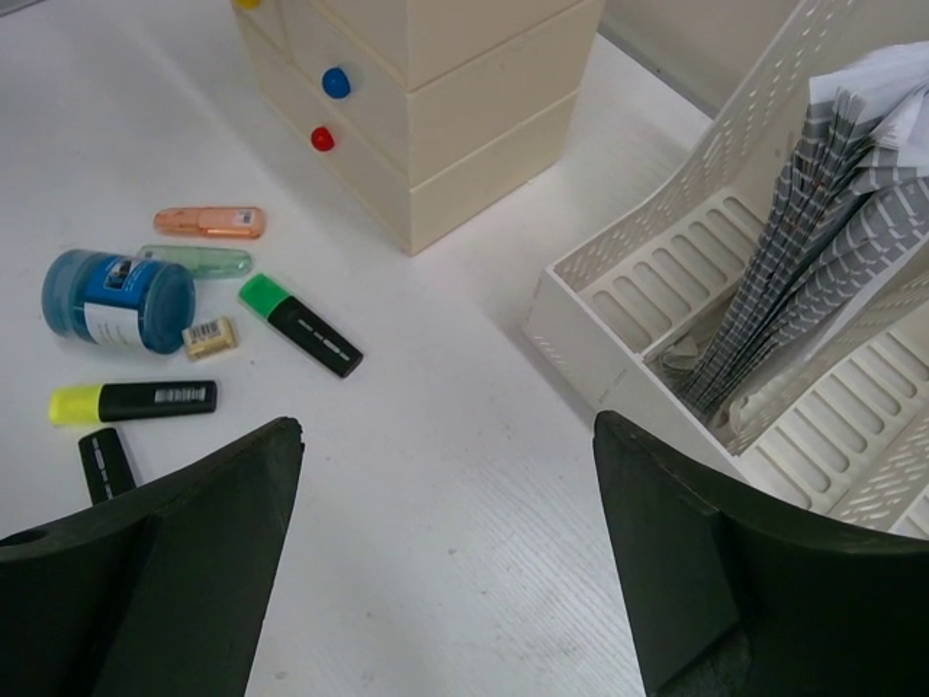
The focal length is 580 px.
Is the gripper going to be short of the small eraser even after moving 30 cm in the direction it points? Write 1 for yes and 0 for no.
Answer:
0
How should I move, left or right, to get my gripper in line with the small eraser? Use a full sentence.
Answer:
Relative to my fingers, the small eraser is on my left.
Could you estimate how far the white file rack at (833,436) is from the fingertips of the gripper? Use a full sentence.
Answer:
The white file rack sits 39.2 cm from the gripper's fingertips.
